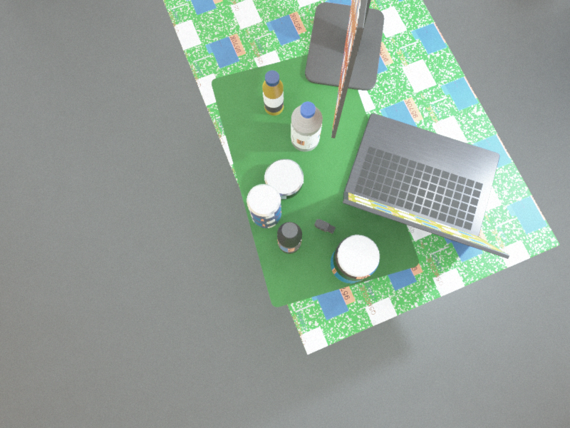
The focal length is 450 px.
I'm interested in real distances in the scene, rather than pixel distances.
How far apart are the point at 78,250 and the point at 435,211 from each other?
125.7 centimetres

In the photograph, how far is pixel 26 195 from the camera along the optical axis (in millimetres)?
1685

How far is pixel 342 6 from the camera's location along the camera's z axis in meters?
1.115

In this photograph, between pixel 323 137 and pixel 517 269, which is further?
pixel 517 269

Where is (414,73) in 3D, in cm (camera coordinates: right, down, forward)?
(30.8, -33.3, 108.3)

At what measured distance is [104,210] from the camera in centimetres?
166.9

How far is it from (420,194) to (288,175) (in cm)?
29.1

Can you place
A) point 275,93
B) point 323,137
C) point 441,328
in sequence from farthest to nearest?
point 441,328 > point 323,137 > point 275,93

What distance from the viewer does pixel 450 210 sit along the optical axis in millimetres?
991

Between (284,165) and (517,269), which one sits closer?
(284,165)

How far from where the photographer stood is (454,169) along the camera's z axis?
1014 millimetres

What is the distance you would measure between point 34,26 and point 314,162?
1504mm

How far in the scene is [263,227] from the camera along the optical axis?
99.3 cm

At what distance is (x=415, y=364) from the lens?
1.539 metres

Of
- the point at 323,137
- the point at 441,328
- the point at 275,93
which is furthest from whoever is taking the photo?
the point at 441,328

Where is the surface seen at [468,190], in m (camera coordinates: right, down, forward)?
(0.404, -0.053, 1.002)

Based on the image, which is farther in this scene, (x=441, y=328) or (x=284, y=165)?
(x=441, y=328)

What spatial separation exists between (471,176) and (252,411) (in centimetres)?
103.1

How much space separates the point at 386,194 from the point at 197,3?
0.665 m

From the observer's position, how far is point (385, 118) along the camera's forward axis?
104.4cm

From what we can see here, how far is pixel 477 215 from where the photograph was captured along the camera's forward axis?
3.246 feet

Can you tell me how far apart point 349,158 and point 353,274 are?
305 millimetres

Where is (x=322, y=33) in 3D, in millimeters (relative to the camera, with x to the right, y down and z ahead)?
(90, -434, 1097)
